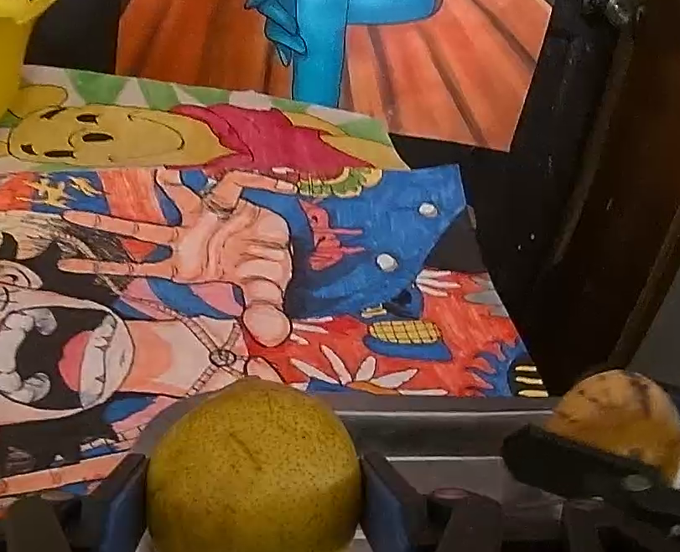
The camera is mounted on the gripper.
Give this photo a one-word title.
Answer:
Grasp
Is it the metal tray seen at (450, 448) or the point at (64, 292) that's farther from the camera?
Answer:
point at (64, 292)
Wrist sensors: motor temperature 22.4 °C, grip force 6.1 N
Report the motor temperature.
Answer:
22.4 °C
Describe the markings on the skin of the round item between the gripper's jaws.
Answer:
Its skin is covered in tiny dark speckles.
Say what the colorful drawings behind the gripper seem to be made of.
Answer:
They seem to be made of paper colored by hand.
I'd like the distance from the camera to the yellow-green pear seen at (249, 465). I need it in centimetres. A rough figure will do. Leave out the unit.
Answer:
12
